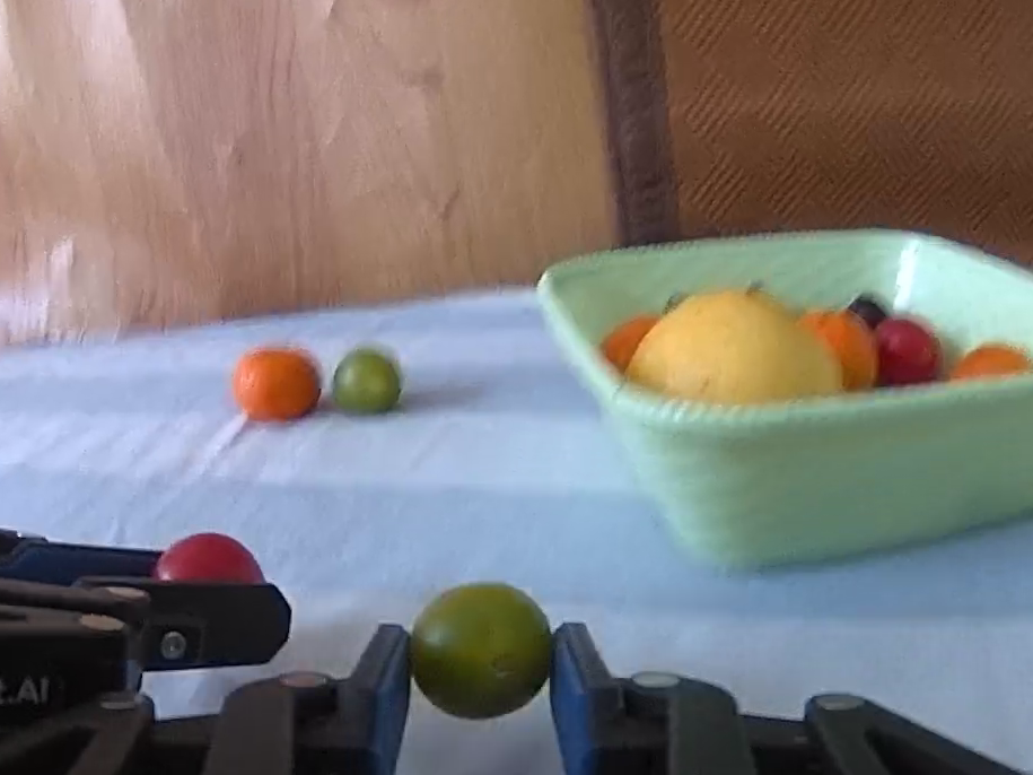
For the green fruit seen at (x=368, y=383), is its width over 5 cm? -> nope
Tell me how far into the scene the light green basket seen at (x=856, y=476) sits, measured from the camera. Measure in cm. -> The depth is 18.9 cm.
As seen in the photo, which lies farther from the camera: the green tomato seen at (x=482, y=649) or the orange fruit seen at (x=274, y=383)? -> Farther: the orange fruit
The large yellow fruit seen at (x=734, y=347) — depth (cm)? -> Its depth is about 21.0 cm.
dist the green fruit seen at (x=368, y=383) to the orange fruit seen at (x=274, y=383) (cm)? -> Close to 4.1 cm.
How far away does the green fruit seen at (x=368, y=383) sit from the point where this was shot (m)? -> Maybe 0.339 m.
